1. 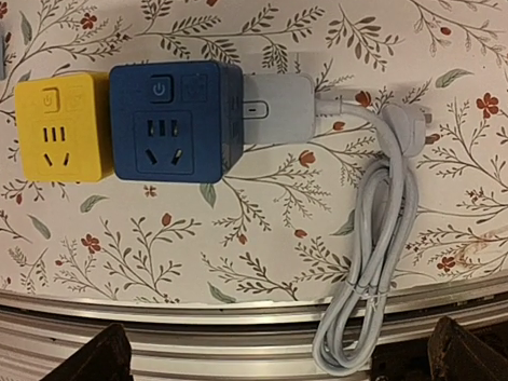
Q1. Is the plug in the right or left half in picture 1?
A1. right

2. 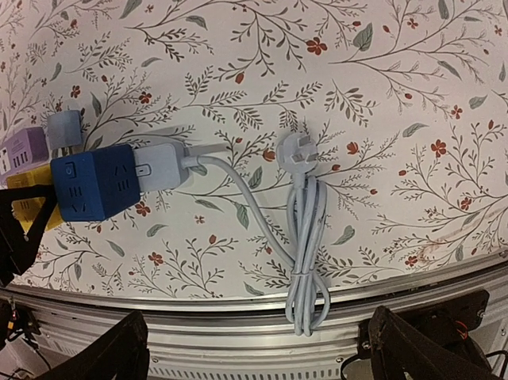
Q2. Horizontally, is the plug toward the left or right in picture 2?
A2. left

